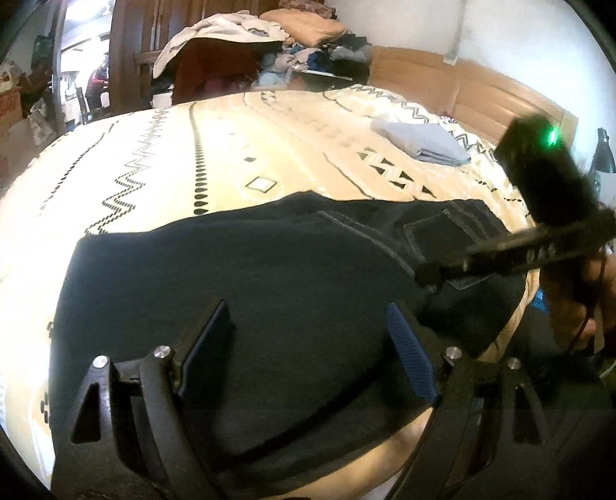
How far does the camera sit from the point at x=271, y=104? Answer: Around 97.6 centimetres
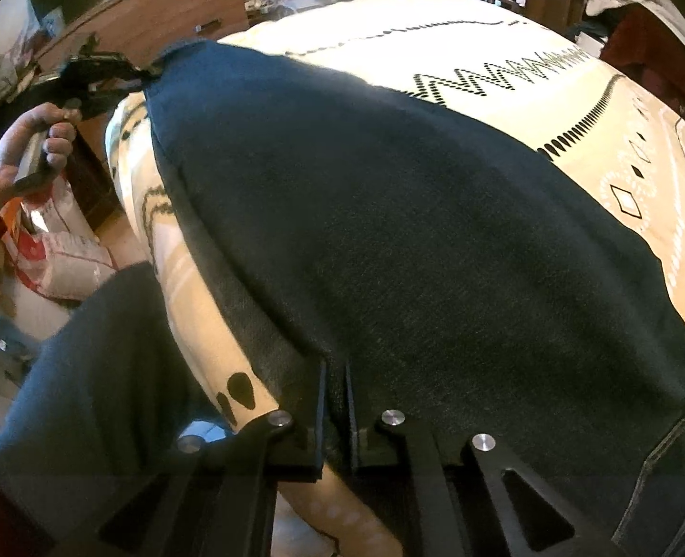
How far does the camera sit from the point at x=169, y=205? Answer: Around 17.3 centimetres
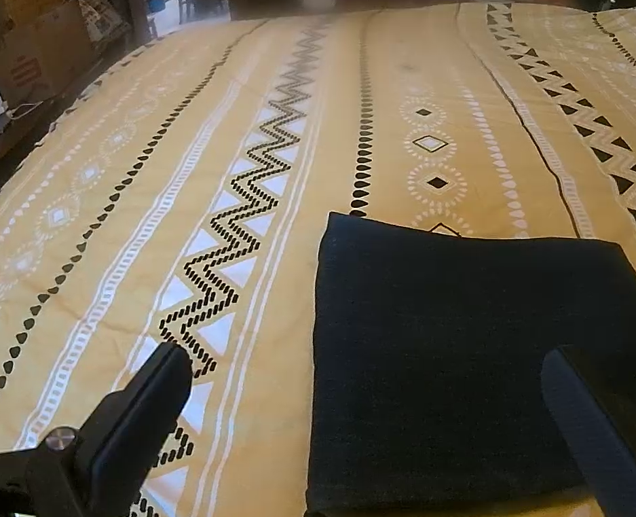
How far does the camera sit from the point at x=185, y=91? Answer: Around 77.5 centimetres
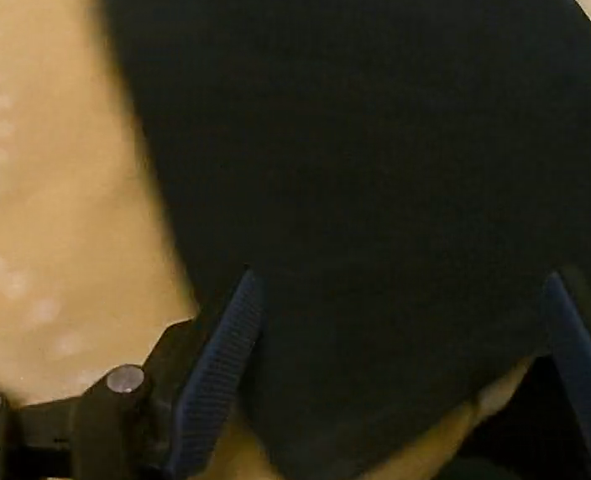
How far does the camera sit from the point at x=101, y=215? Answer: Around 15.3 centimetres
